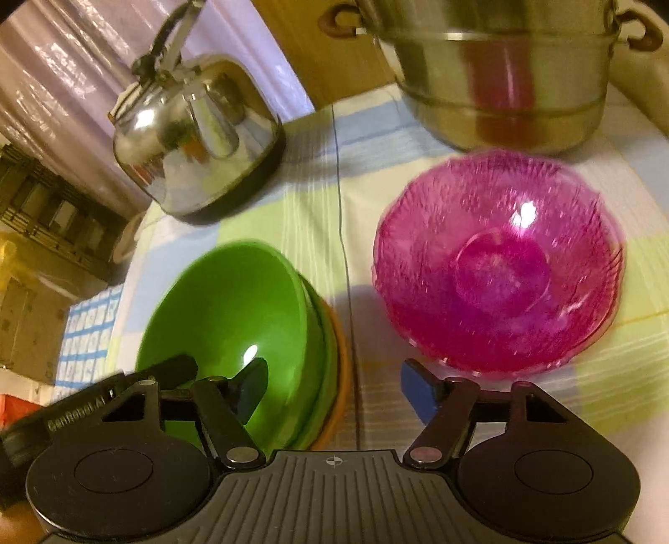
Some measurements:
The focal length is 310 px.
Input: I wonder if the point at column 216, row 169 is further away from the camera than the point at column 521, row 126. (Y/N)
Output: Y
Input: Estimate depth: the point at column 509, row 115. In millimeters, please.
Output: 214
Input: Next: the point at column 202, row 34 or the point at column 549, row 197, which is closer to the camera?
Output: point at column 549, row 197
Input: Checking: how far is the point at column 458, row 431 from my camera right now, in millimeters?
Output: 65
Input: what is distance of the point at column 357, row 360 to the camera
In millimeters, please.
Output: 245
